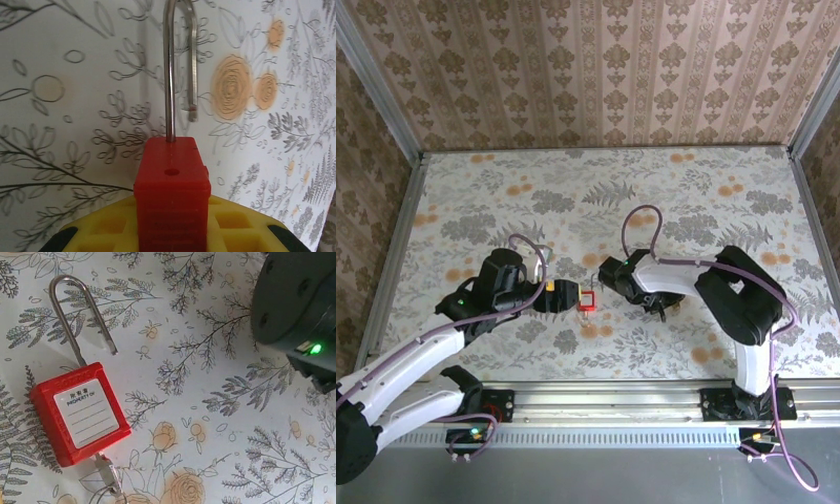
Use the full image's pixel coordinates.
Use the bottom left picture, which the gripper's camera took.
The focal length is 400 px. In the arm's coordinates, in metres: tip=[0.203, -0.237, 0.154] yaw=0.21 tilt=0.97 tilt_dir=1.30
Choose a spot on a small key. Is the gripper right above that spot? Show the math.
Small key: pixel (104, 474)
Spot straight below the gripper: (28, 502)
Offset right in the picture ≈ 0.039 m
Offset up in the picture ≈ 0.014 m
Picture right, in the arm's axes = (cos(yaw), sin(yaw)) = (cos(0.21), sin(0.21)) = (0.978, 0.208)
Picture up, in the arm's axes = (-sin(yaw), cos(yaw)) = (-0.208, 0.978)
Move = offset right · picture right + offset up · picture up = 0.039 · (0.978, 0.208) + 0.014 · (-0.208, 0.978) = (0.035, 0.022) m
New position = tip + move = (0.203, -0.237) + (0.035, 0.022) = (0.238, -0.215) m
Length of the move = √(0.035² + 0.022²) = 0.041 m
Lined up (within 0.02 m)? 0.041 ≥ 0.02, so no
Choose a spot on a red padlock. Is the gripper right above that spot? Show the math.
Red padlock: pixel (80, 415)
Spot straight below the gripper: (28, 502)
Offset right in the picture ≈ 0.017 m
Offset up in the picture ≈ 0.043 m
Picture right, in the arm's axes = (cos(yaw), sin(yaw)) = (cos(0.21), sin(0.21)) = (0.978, 0.208)
Picture up, in the arm's axes = (-sin(yaw), cos(yaw)) = (-0.208, 0.978)
Move = offset right · picture right + offset up · picture up = 0.017 · (0.978, 0.208) + 0.043 · (-0.208, 0.978) = (0.008, 0.046) m
New position = tip + move = (0.203, -0.237) + (0.008, 0.046) = (0.211, -0.191) m
Length of the move = √(0.008² + 0.046²) = 0.047 m
Lined up (within 0.02 m)? 0.047 ≥ 0.02, so no
